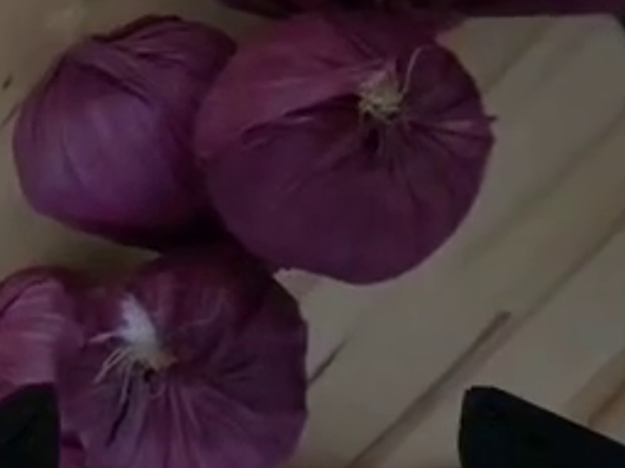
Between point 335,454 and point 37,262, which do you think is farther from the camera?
point 335,454

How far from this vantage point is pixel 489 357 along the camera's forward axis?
10.21 inches

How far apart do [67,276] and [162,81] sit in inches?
2.13

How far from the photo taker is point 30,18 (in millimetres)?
166

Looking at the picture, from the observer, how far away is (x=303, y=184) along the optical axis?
12.3cm

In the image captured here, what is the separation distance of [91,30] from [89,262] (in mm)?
57

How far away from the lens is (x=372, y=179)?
0.404 ft

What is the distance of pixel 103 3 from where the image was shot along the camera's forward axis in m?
0.170

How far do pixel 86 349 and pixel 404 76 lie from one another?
71mm

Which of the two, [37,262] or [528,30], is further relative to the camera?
[528,30]

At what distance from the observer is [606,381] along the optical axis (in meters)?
0.284

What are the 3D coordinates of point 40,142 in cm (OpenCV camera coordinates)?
(-5.1, -1.7, 14.2)

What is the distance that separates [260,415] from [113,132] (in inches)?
2.23

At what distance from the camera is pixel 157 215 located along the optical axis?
143 millimetres

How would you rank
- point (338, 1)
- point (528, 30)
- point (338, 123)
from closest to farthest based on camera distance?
point (338, 123) < point (338, 1) < point (528, 30)

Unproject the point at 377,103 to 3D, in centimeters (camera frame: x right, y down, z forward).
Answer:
(0.9, -1.9, 12.1)

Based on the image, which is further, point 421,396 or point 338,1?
point 421,396

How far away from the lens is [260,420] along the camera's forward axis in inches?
5.53

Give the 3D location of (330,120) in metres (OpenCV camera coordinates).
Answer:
(0.002, -0.017, 0.121)

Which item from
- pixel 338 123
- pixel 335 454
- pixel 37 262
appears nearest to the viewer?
pixel 338 123

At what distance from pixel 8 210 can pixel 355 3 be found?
0.094 metres

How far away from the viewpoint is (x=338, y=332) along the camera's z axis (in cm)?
23.4

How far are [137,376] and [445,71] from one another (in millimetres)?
71
